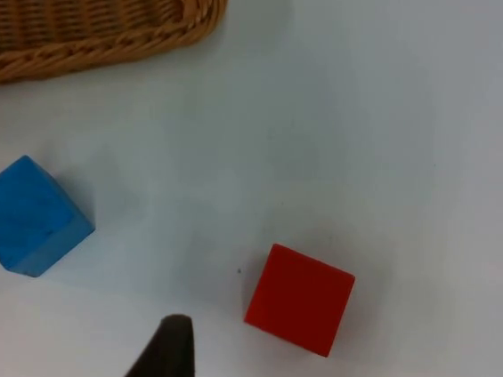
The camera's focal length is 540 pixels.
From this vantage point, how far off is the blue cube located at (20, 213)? About 313 mm.
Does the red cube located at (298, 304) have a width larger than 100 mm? No
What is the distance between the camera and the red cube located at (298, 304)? 291 mm.
